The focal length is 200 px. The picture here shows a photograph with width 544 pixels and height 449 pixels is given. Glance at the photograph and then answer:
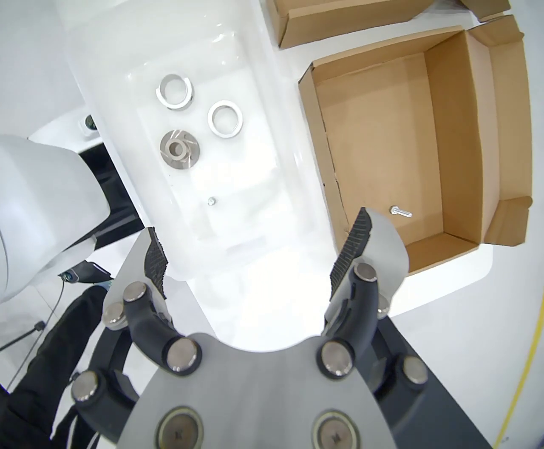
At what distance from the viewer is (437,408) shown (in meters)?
0.617

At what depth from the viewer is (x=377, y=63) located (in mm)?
271

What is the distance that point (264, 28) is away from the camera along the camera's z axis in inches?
10.18

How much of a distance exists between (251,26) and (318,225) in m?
0.306

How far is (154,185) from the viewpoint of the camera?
0.316 m

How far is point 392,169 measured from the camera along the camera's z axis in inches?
12.82

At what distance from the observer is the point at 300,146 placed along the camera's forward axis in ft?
1.017

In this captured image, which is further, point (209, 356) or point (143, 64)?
point (143, 64)

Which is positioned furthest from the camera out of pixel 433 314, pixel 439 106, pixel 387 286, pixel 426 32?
pixel 433 314

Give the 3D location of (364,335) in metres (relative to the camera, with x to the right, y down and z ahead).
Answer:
(0.033, 0.038, 0.064)

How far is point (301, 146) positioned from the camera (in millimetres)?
310

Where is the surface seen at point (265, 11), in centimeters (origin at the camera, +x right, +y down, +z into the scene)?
(0.7, -27.7, 25.4)

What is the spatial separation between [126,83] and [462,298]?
208.7cm

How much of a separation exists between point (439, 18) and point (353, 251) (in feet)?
1.413

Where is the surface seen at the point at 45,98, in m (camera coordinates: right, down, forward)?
(-0.953, -0.536, 0.828)

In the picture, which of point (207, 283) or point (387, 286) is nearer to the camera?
point (387, 286)

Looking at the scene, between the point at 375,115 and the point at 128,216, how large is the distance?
813 millimetres

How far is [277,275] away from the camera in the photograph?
0.376 meters

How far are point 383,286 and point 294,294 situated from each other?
0.329 metres

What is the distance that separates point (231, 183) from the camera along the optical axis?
1.053 ft

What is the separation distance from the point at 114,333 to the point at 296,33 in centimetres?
33.1

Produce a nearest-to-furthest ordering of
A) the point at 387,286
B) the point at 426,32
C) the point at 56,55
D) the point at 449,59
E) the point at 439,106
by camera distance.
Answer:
the point at 387,286 → the point at 426,32 → the point at 449,59 → the point at 439,106 → the point at 56,55

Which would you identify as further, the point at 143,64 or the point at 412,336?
the point at 412,336
